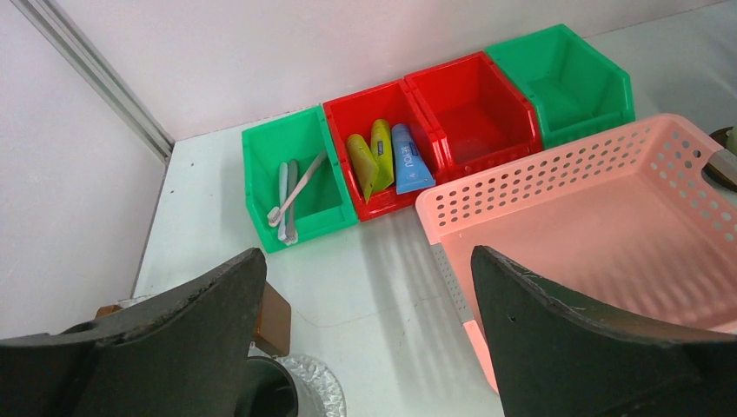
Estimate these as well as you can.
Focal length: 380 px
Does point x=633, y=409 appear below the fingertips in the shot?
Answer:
yes
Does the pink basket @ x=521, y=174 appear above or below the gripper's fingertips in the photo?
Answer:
above
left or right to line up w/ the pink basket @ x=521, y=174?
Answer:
right
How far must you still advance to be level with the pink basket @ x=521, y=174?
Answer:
21.1 centimeters
